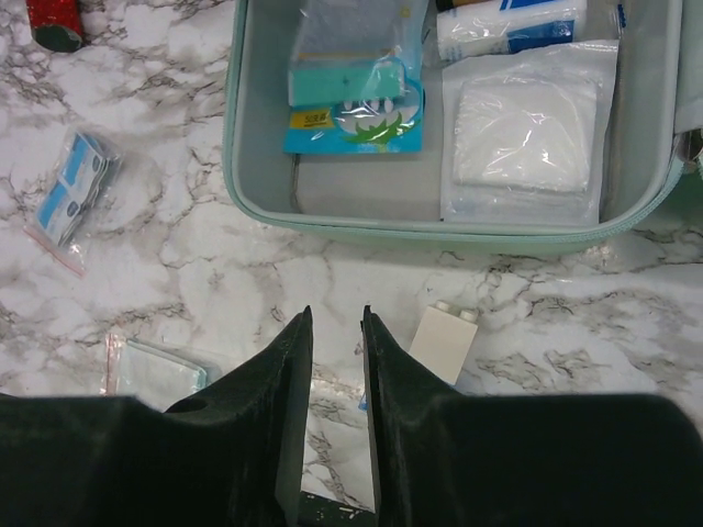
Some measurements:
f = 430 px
**Question:** Depth of the spot at (446, 293) from the viewer?
**Answer:** The z-distance from the camera to the spot at (446, 293) is 286 millimetres.

**Question:** What's the length of the vector from the spot at (316, 166) to the spot at (504, 228)?
**Answer:** In the real scene, the spot at (316, 166) and the spot at (504, 228) are separated by 159 millimetres, point to point.

**Question:** How far is it from the spot at (320, 356) over to the spot at (321, 513)?
**Answer:** The vector from the spot at (320, 356) to the spot at (321, 513) has a length of 111 millimetres.

**Question:** Between the spot at (316, 166) and the spot at (504, 228), which is at greater depth?
**Answer:** Measured from the camera, the farther of the spot at (316, 166) and the spot at (504, 228) is the spot at (316, 166).

**Question:** How much distance separates the camera from the spot at (337, 451)?
**Answer:** The z-distance from the camera to the spot at (337, 451) is 304 millimetres.

**Question:** Is the spot at (321, 513) less than 530 millimetres out from the lens?
**Answer:** Yes

